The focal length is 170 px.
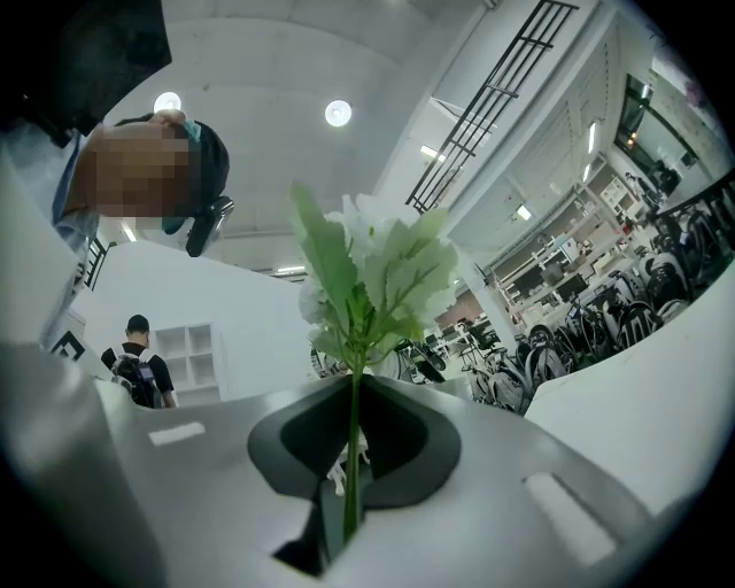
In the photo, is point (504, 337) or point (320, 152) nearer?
point (504, 337)

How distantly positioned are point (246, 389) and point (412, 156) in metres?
6.185

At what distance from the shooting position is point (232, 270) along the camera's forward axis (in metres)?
1.927

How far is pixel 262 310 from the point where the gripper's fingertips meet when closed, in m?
2.133

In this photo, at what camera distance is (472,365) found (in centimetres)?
172.6

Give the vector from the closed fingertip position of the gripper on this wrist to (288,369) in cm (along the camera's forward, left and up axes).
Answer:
(155.6, 79.1, -79.4)

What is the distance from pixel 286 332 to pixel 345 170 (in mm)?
4317

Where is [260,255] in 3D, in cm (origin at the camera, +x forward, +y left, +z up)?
(571.7, 378.9, 124.8)

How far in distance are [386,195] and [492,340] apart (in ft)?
17.048

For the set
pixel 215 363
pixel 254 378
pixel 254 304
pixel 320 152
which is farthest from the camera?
pixel 320 152

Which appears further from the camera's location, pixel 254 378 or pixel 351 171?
pixel 351 171

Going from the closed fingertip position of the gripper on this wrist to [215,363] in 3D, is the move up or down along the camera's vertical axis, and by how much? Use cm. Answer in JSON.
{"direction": "down", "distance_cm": 61.0}

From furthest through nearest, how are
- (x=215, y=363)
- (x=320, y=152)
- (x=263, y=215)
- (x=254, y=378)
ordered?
(x=263, y=215)
(x=320, y=152)
(x=254, y=378)
(x=215, y=363)

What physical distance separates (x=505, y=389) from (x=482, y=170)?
2.692m

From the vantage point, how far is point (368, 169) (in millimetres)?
4071

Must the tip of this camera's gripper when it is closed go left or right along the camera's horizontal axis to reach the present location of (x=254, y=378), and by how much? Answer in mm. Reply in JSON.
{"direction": "left", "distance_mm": 1100}

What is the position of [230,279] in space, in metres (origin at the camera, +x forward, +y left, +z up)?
(1.855, 1.675, 0.126)

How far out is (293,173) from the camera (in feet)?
12.511

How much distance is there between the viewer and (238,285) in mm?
1873

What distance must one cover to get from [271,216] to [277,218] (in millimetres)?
190

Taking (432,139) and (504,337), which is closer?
(504,337)

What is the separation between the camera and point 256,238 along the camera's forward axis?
5.090 metres

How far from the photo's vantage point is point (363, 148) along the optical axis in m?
3.644

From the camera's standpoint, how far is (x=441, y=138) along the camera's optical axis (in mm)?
3770

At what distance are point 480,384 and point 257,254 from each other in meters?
6.931

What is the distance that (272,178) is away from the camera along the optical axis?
3.728 m

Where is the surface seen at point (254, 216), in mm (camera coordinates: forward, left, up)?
(4465, 3284, 2197)
